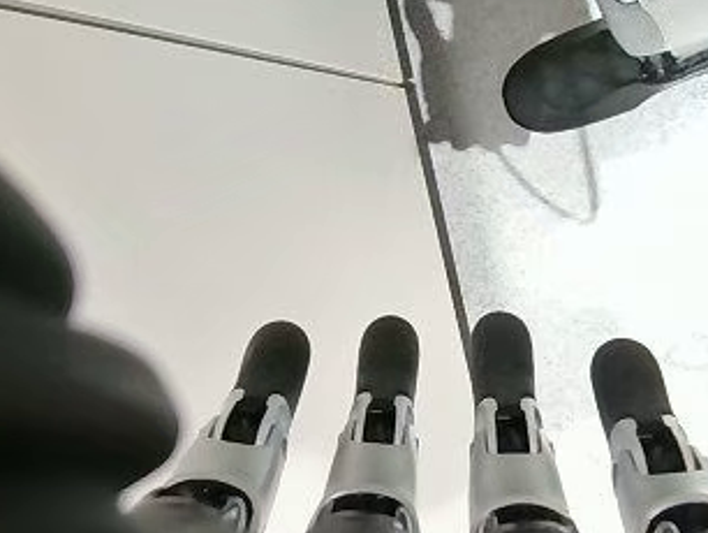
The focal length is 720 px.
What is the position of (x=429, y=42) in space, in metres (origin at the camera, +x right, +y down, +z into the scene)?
(0.065, -0.189, 0.630)

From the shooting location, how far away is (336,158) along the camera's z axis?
433mm

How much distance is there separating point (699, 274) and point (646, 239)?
0.164ft

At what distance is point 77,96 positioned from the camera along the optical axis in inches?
10.07

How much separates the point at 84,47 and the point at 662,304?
49.3 cm

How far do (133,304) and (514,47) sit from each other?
0.449m

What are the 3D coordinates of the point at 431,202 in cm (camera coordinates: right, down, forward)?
(6.1, -4.9, 56.4)

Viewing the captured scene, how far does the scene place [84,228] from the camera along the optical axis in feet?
0.810

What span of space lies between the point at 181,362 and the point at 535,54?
0.409 metres

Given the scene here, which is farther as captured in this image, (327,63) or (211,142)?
(327,63)

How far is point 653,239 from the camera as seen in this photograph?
58.8 centimetres

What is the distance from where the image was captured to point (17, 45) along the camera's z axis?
0.778 feet

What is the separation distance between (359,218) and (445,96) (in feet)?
0.778

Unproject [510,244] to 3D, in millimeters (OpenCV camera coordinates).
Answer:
(141, -20, 641)

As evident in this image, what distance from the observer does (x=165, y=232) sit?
282 mm

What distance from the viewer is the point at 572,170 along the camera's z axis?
60.7cm

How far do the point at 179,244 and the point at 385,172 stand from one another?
231 mm

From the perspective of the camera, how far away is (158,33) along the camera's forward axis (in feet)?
0.996

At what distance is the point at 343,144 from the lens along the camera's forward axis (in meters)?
0.443
